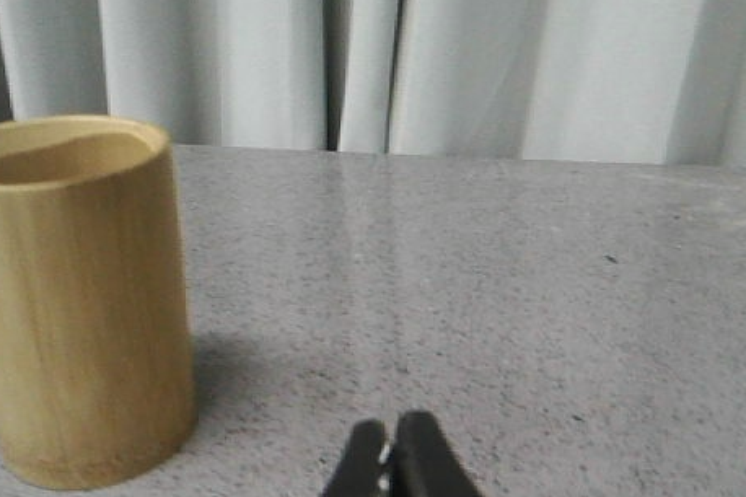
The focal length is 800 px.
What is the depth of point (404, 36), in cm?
65.1
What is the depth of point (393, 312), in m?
0.446
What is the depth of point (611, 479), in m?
0.327
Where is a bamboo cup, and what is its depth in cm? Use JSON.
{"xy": [59, 204], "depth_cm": 26.1}
